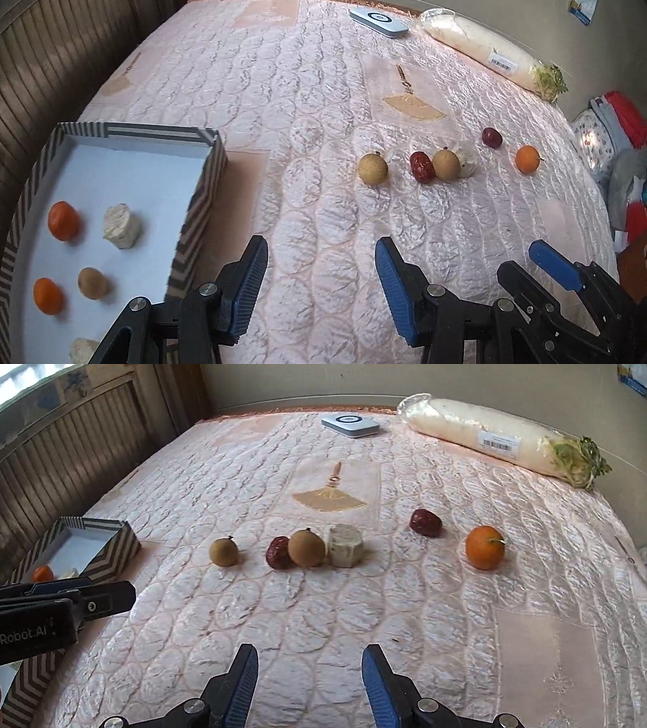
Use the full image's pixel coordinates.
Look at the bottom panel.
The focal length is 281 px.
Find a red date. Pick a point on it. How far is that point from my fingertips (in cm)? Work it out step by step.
Where the fingertips would meet: pixel (307, 658), depth ~ 12.9 cm
Red date: pixel (278, 552), depth ~ 20.6 cm
Forward = object depth - fingertip depth = 20.6 - 12.9 = 7.7 cm
Right of the fingertips ~ -2.1 cm
Down from the fingertips ~ -5.8 cm
Straight-line distance = sqrt(forward**2 + right**2 + down**2) = sqrt(7.7**2 + (-2.1)**2 + (-5.8)**2) = 9.9 cm
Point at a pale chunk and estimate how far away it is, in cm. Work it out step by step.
Pixel: (345, 546)
Edge pixels: (326, 546), (363, 546)
Span in the image = 363 - 326 = 37 px
Actual span ~ 2.7 cm
Distance = focal length * actual span / span in the image = 281 * 2.7 / 37 = 20.5 cm
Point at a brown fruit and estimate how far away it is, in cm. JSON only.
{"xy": [223, 552], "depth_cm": 21.2}
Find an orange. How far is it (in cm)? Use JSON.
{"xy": [484, 547], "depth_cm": 16.9}
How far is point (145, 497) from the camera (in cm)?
34.9
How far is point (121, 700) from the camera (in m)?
0.150
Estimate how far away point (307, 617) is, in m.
0.181
